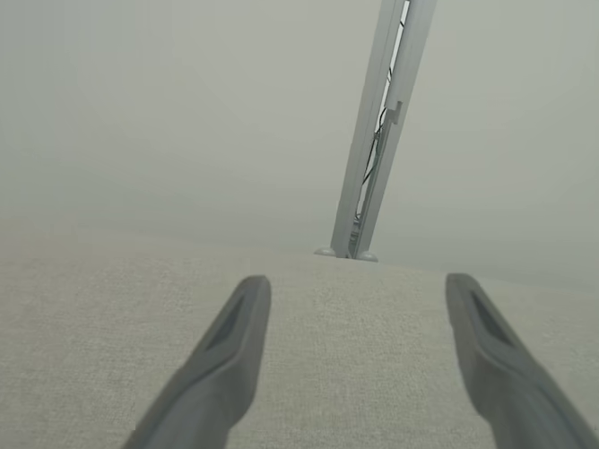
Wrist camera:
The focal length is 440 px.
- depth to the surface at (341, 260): 443 millimeters
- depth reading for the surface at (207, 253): 417 millimeters
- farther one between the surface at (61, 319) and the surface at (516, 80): The surface at (516, 80)
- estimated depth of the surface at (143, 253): 401 millimeters
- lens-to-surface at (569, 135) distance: 648 millimeters
